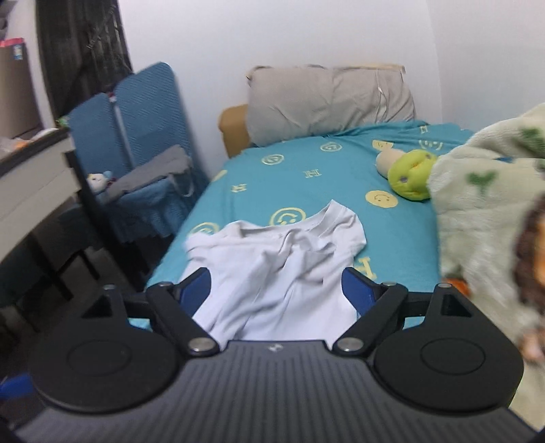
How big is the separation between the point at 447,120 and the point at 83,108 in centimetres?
202.0

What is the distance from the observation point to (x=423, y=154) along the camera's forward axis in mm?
471

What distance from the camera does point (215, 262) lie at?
0.35 m

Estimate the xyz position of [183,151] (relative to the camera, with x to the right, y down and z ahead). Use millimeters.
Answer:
(-445, -285, 1125)

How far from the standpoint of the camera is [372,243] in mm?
391

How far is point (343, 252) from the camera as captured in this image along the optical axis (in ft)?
1.17

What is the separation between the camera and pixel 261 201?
1.970 feet

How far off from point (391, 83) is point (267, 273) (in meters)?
0.93

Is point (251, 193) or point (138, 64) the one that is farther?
point (138, 64)

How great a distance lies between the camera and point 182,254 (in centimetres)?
49.4

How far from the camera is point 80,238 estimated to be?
1.00 meters

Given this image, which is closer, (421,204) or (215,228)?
(421,204)

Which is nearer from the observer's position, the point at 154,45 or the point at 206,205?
the point at 206,205

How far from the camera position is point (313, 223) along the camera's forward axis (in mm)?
437

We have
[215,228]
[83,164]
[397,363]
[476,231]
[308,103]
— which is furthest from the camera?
[83,164]

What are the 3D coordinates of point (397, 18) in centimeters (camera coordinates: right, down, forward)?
(57.3, -91.3, 83.8)

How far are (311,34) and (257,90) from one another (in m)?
0.38

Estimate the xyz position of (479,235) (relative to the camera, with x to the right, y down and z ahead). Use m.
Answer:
(0.242, 0.029, 0.229)

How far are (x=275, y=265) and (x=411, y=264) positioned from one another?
0.663 feet

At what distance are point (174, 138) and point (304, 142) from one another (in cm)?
68.0

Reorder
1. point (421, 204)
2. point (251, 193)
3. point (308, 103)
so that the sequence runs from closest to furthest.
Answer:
point (421, 204) → point (251, 193) → point (308, 103)

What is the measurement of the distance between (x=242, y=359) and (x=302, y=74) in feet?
3.42

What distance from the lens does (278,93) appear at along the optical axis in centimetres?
92.1
